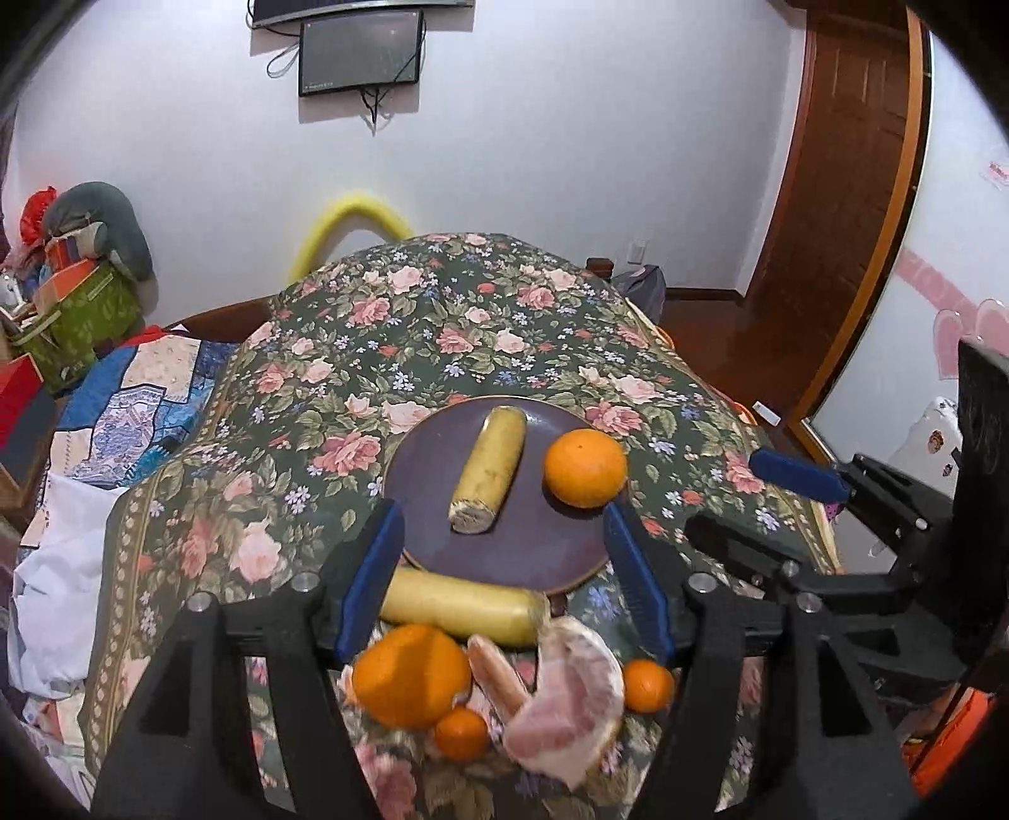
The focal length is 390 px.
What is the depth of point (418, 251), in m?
0.596
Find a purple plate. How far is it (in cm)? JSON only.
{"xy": [504, 556], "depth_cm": 26.6}
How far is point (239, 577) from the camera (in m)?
0.210
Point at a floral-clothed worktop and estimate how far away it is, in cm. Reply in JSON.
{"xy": [441, 328], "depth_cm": 50.1}
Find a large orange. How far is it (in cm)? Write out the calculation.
Position in the image: (584, 468)
Edges: (543, 467), (627, 470)
Size in the image = sqrt((627 - 543)**2 + (470 - 467)**2) = 84 px
Physical size ~ 6.4 cm
Depth = focal length * physical size / size in the image = 390 * 6.4 / 84 = 29.7 cm
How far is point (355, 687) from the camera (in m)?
0.151
